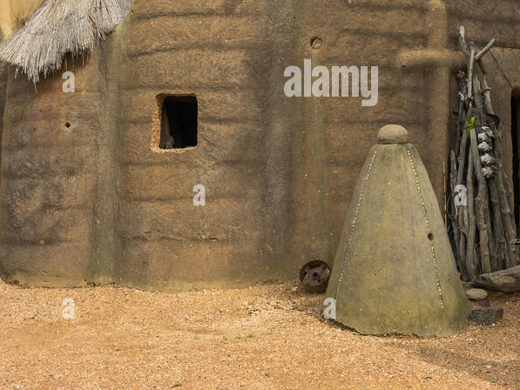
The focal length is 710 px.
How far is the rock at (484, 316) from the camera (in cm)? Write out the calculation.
Edge pixels: (469, 315), (503, 315)
Actual span ≈ 30.6 cm
Span in pixels = 503 - 469 = 34 px
Depth = focal length · actual span / span in pixels = 710 · 30.6 / 34 = 639.0 cm
